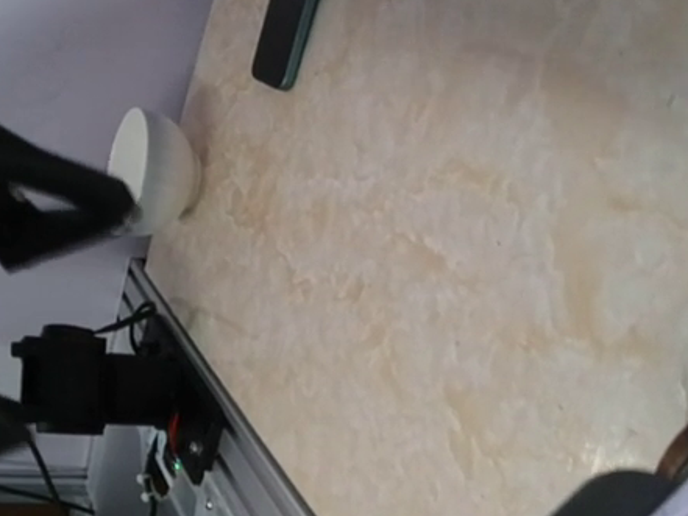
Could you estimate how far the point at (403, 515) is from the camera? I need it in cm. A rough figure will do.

~42 centimetres.

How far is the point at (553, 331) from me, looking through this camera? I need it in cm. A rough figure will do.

~34 centimetres.

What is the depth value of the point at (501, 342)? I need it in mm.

~370 millimetres.

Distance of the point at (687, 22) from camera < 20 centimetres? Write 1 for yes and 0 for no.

0

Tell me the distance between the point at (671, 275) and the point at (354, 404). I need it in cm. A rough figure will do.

~22 centimetres.

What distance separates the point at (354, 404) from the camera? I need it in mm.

~466 millimetres.

